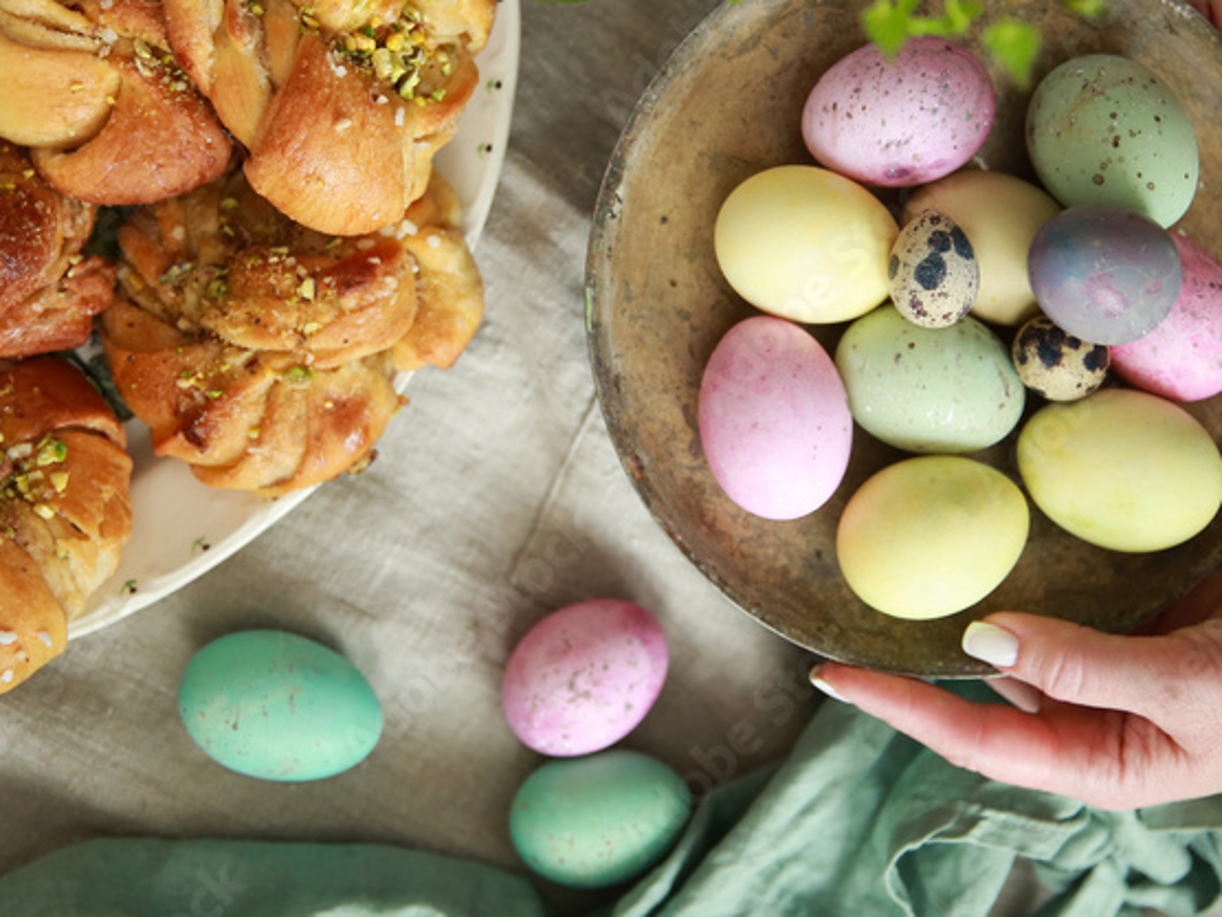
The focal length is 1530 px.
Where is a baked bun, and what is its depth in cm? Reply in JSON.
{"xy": [280, 330], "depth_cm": 41.7}
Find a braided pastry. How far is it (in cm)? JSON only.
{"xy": [332, 31], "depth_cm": 40.8}
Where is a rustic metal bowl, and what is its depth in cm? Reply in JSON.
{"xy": [693, 308], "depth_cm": 45.0}
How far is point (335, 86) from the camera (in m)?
0.397
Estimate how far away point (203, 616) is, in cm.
49.5
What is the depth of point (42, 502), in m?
0.421
